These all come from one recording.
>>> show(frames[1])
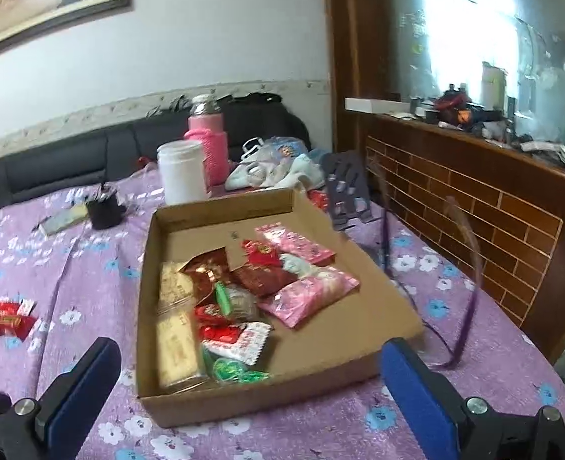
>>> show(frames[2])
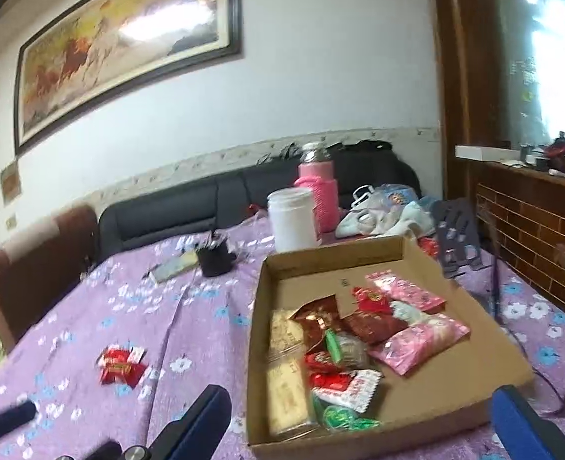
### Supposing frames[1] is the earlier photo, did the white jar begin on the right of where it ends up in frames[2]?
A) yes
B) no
B)

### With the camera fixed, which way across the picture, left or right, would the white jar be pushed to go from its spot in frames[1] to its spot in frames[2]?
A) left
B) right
B)

